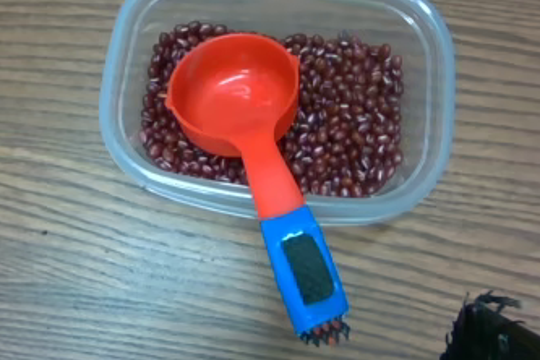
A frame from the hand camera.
the red scoop side relative to gripper (left/right): right
the bowl at pixel [279, 0] side-to-side offset from the jaws: 1.6 inches right
the red scoop axial distance ahead of gripper: 7.7 inches
remaining gripper advance to the bowl at pixel [279, 0]: 7.9 inches
